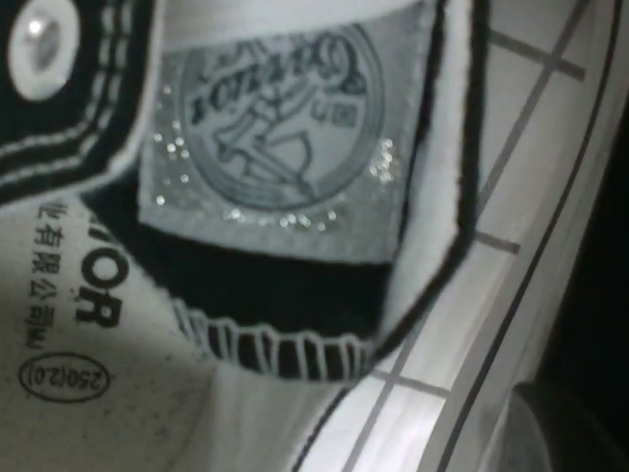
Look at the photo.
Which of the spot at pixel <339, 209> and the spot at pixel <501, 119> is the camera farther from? spot at pixel <501, 119>
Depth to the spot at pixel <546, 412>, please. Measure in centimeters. 10.7
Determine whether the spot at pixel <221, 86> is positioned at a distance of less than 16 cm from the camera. yes
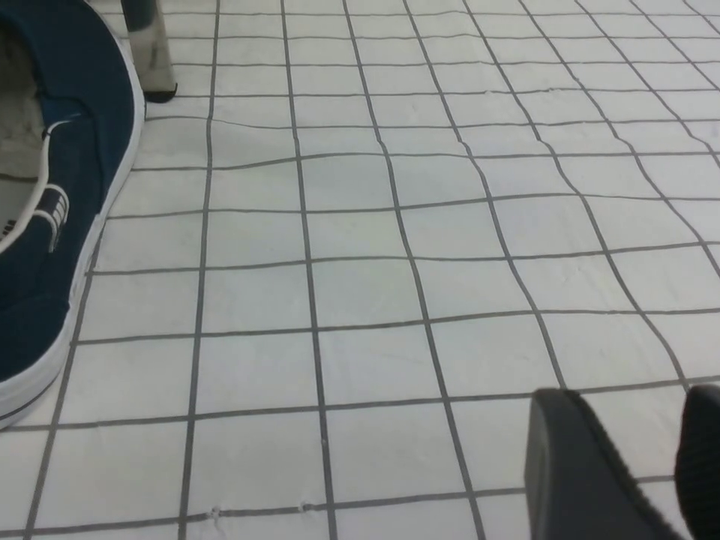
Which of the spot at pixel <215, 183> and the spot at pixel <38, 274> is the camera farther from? spot at pixel <215, 183>
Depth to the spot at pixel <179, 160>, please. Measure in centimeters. 40.4
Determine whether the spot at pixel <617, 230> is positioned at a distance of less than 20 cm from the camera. no
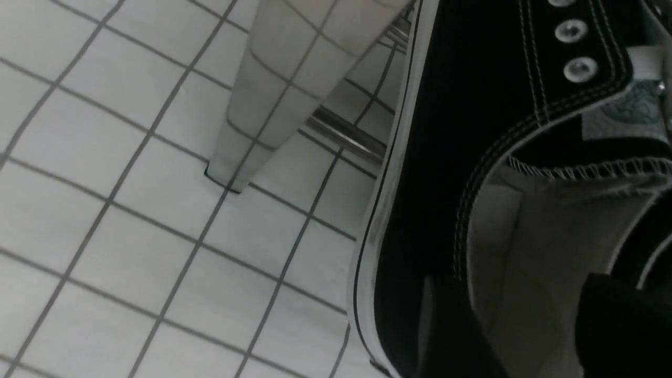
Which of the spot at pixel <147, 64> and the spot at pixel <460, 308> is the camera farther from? spot at pixel <147, 64>
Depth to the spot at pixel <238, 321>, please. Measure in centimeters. 25.6
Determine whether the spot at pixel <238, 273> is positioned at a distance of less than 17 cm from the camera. no
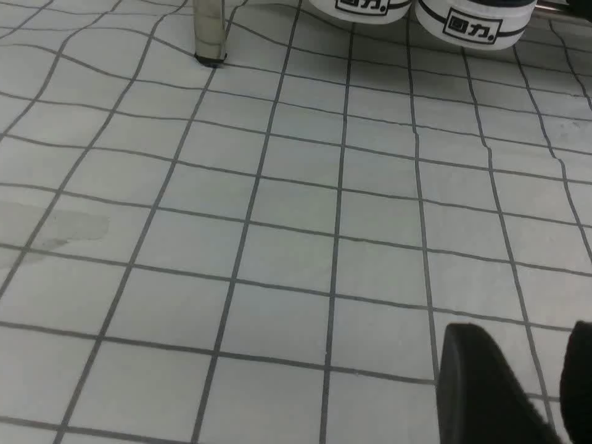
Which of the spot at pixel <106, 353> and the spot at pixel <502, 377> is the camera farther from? spot at pixel <106, 353>
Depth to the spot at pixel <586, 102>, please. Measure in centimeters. 43.4
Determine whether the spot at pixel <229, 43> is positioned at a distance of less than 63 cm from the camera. yes
